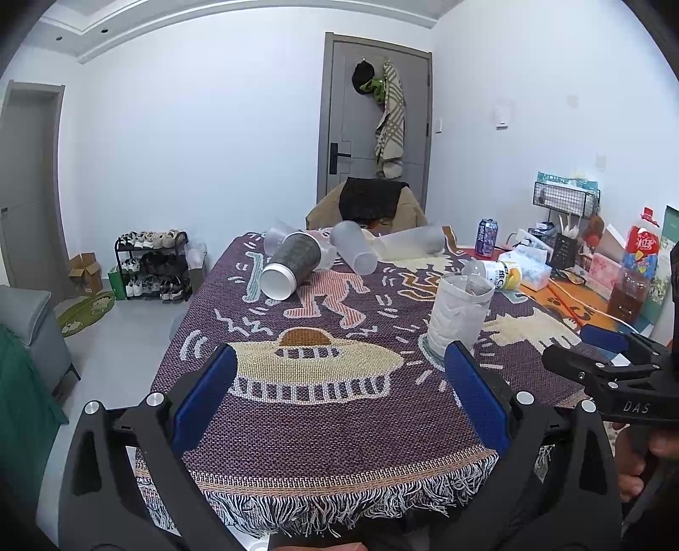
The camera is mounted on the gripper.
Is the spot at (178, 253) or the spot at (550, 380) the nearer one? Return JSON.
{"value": "spot at (550, 380)"}

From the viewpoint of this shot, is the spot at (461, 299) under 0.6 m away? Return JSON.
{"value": true}

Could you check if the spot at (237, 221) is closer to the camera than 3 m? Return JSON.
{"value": true}

